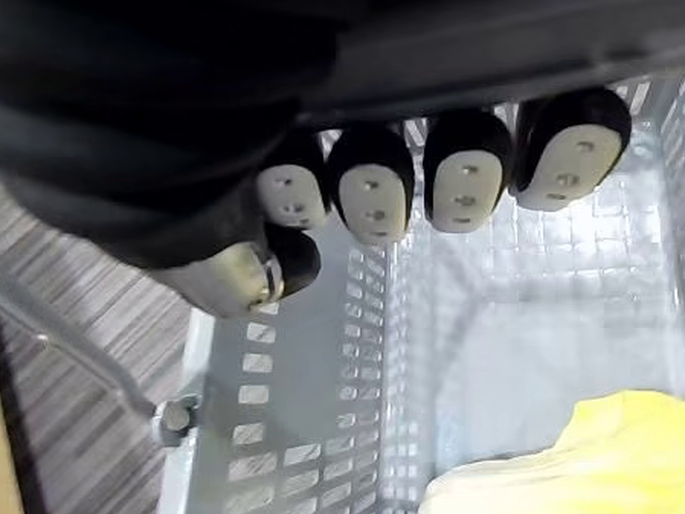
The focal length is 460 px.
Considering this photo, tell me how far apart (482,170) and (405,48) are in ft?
0.087

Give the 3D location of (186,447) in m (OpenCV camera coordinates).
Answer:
(-0.060, 0.074, 0.185)

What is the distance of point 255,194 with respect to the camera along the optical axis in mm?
86

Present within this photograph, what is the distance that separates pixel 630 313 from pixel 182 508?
0.304 meters

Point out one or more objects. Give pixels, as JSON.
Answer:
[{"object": "pale yellow vegetable", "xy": [614, 513]}]

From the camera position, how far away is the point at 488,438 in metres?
0.328

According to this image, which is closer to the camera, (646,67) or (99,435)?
(646,67)

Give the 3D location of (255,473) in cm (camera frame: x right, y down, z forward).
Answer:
(-4.0, 10.1, 21.9)

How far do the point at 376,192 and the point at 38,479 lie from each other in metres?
1.190

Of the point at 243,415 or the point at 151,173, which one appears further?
the point at 243,415

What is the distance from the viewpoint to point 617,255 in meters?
0.330

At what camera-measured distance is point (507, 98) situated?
0.074 m

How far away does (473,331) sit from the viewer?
35.2 centimetres

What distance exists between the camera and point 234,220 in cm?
7.6

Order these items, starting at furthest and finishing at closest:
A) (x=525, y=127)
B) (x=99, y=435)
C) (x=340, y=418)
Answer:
(x=99, y=435) > (x=340, y=418) > (x=525, y=127)

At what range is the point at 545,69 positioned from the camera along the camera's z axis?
68 millimetres

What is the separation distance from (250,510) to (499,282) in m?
0.236

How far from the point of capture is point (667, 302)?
12.20 inches
